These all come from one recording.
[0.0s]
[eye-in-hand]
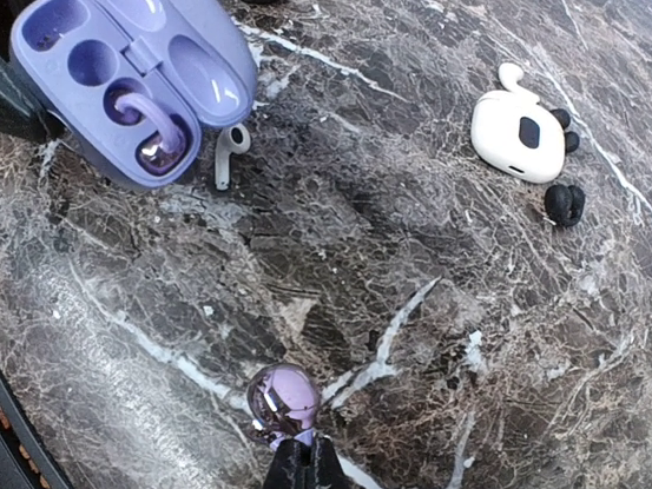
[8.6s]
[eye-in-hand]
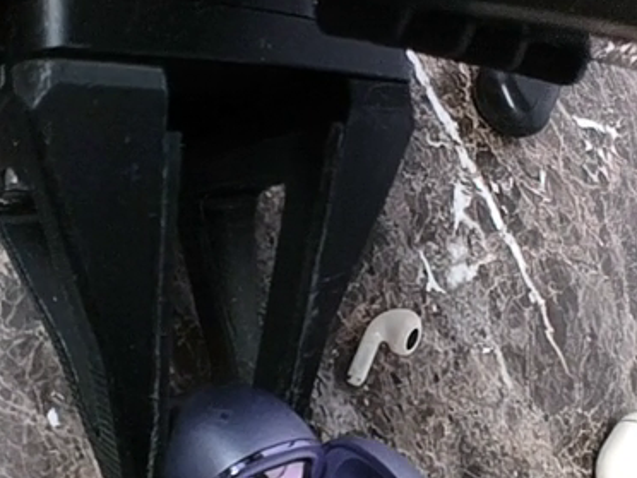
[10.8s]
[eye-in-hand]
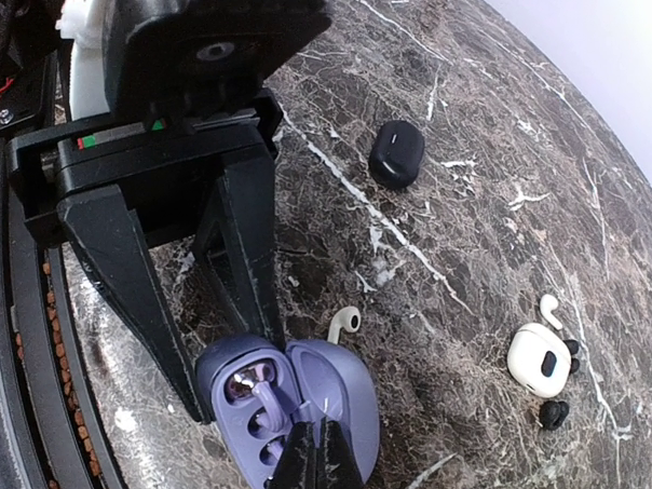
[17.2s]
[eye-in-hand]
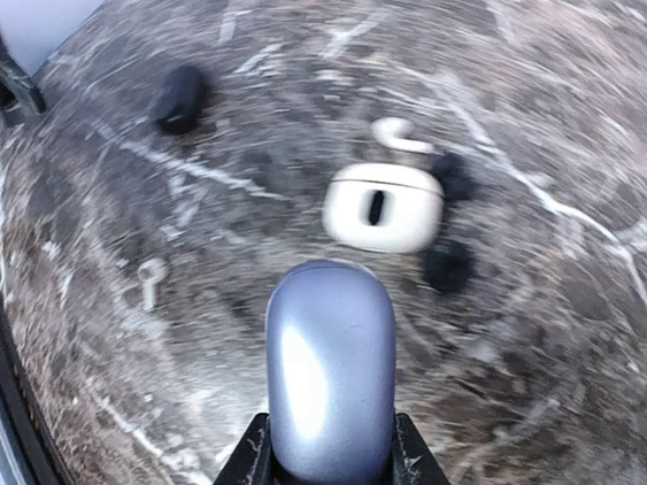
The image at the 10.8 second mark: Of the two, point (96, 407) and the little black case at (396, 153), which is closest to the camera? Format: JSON {"answer": "point (96, 407)"}
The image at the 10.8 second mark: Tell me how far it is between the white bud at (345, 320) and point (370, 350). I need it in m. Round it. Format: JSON {"answer_m": 0.03}
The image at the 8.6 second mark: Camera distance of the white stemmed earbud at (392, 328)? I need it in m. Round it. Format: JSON {"answer_m": 0.19}
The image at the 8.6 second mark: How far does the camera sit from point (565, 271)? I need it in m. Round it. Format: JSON {"answer_m": 0.25}
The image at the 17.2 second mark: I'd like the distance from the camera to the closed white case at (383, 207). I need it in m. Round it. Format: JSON {"answer_m": 0.18}
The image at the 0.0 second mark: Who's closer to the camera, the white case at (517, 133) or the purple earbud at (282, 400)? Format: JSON {"answer": "purple earbud"}
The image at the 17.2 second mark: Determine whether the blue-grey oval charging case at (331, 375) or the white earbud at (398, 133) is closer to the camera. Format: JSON {"answer": "blue-grey oval charging case"}
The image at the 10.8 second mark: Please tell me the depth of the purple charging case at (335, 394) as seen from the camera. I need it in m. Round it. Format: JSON {"answer_m": 0.10}
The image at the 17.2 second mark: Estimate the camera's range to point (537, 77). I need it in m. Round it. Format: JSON {"answer_m": 0.21}
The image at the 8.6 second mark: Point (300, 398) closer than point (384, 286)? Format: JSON {"answer": true}
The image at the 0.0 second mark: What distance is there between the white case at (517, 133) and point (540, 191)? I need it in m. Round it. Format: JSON {"answer_m": 0.04}
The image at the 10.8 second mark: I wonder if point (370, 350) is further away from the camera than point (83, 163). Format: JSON {"answer": true}
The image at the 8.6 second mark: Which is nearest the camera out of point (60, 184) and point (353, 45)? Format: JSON {"answer": "point (60, 184)"}
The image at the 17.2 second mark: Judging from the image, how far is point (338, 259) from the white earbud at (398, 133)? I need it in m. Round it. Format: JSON {"answer_m": 0.08}
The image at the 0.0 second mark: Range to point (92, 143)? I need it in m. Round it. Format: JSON {"answer_m": 0.09}
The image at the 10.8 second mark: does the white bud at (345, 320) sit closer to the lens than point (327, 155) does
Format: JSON {"answer": true}
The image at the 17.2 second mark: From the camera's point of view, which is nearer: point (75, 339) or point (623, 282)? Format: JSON {"answer": "point (623, 282)"}
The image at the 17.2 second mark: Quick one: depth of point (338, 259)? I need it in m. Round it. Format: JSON {"answer_m": 0.21}
